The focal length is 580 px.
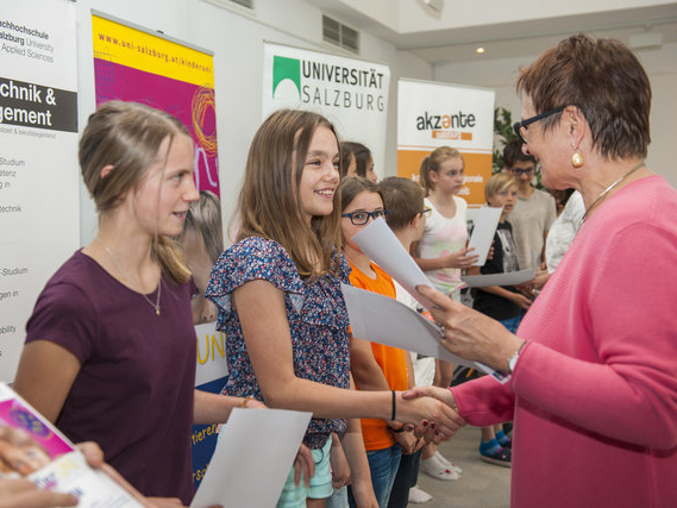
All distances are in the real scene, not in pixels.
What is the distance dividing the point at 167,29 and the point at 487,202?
275cm

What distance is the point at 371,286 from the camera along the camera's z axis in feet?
7.10

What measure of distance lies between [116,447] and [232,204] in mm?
3579

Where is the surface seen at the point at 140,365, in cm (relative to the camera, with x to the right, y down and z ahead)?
(-37, 21, 108)

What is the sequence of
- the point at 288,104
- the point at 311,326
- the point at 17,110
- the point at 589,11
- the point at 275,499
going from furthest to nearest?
the point at 589,11
the point at 288,104
the point at 17,110
the point at 311,326
the point at 275,499

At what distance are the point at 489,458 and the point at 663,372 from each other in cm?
331

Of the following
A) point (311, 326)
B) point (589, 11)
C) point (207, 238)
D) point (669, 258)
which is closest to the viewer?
point (669, 258)

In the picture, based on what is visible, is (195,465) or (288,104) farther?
(288,104)

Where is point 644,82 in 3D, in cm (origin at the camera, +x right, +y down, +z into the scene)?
(61, -34, 116)

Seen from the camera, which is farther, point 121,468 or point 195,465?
point 195,465

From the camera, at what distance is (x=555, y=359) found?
100cm

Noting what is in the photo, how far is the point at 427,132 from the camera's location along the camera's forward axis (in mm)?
4879

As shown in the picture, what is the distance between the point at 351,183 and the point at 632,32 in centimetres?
600

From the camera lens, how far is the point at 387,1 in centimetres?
622

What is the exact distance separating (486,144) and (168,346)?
4.61 metres

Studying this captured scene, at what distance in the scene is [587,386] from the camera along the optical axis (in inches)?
37.7

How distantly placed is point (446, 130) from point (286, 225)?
3720 millimetres

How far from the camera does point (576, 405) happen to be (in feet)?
3.18

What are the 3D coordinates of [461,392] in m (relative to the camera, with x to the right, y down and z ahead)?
(0.33, 0.37, 1.58)

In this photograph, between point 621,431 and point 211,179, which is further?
point 211,179

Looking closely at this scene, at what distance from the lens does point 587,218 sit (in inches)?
47.3

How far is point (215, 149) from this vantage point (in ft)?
9.91

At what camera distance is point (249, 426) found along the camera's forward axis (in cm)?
104
